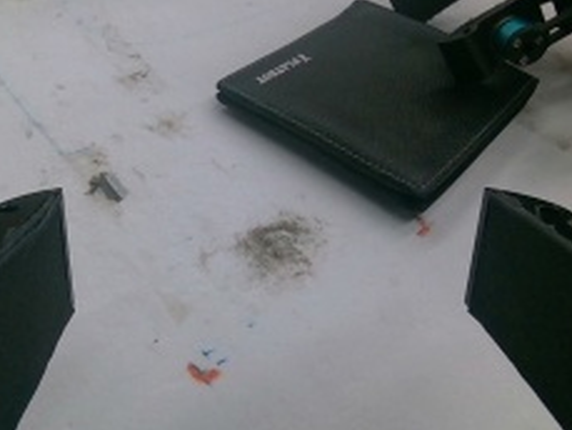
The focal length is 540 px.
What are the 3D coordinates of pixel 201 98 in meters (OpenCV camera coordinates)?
(-0.038, -0.052, 0.239)

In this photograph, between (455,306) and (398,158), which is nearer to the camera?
(455,306)

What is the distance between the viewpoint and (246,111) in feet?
0.762

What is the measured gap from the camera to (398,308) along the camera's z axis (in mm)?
178

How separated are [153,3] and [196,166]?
13.4 cm

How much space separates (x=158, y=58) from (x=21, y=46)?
0.219ft

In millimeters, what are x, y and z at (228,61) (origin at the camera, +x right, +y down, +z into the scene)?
(-28, -75, 262)

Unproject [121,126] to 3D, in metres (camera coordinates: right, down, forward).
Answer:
(-0.068, -0.037, 0.218)

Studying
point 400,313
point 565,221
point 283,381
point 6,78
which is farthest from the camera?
point 6,78

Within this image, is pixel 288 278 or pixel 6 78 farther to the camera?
pixel 6 78

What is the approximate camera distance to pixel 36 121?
21.3cm

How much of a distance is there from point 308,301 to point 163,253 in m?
0.050

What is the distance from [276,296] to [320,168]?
0.065 meters

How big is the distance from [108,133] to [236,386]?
118 millimetres

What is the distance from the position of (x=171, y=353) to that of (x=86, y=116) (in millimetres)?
117

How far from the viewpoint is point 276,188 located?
0.207 meters

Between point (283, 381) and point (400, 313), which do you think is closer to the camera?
point (283, 381)

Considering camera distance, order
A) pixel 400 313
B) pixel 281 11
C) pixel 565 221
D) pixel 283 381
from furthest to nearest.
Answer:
pixel 281 11
pixel 400 313
pixel 283 381
pixel 565 221

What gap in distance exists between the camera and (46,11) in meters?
0.273

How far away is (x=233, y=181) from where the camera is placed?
20.6cm

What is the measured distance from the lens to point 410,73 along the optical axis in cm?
25.0

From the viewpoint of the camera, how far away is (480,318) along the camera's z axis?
0.110 m

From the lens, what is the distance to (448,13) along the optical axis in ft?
1.077
